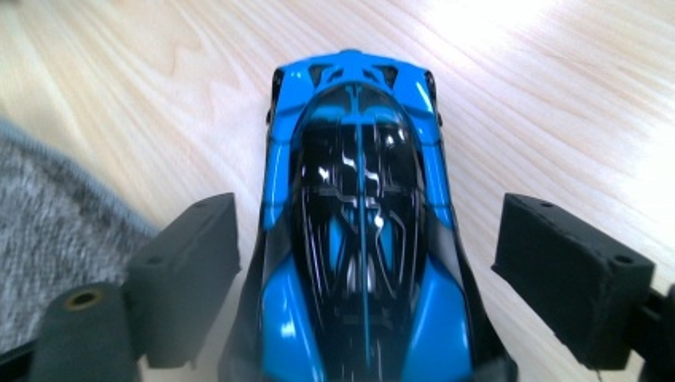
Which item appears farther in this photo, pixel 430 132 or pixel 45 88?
pixel 45 88

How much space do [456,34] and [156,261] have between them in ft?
0.64

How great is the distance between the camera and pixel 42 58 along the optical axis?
184 millimetres

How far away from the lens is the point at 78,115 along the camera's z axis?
163 millimetres

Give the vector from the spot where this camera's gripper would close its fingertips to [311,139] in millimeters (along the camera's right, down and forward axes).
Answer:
(-17, -24, 3)

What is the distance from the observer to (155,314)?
63 mm

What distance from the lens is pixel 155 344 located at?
6.4cm

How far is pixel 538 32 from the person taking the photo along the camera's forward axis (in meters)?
0.20

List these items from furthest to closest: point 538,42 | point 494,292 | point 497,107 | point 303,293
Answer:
point 538,42 → point 497,107 → point 494,292 → point 303,293

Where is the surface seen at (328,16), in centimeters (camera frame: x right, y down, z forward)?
(-0.5, -10.3, 20.3)

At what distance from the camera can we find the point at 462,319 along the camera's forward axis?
7.4 cm

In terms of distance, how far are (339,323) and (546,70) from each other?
0.565 feet

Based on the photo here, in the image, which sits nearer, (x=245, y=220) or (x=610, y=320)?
(x=610, y=320)

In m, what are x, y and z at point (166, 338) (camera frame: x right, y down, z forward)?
(-0.032, 0.028, 0.064)

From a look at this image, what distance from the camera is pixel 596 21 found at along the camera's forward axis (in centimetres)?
20.2

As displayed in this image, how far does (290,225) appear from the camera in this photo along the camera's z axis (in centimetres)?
10.3

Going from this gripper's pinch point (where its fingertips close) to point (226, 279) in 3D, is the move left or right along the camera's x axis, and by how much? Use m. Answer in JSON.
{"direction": "left", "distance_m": 0.037}

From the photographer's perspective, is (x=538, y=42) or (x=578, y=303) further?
(x=538, y=42)

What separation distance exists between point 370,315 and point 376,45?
152 millimetres

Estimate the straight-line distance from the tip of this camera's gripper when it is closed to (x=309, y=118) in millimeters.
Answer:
38

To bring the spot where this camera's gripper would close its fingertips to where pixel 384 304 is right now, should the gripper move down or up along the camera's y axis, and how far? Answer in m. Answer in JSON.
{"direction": "down", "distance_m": 0.022}

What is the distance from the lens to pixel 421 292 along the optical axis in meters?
0.09

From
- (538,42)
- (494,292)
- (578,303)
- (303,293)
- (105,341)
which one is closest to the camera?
(105,341)

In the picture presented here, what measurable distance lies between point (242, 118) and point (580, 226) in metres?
0.14

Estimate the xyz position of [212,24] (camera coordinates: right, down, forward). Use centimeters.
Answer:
(-7.2, -9.6, 19.9)

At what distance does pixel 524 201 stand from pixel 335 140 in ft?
0.19

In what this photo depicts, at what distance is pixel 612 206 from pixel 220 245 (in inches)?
5.85
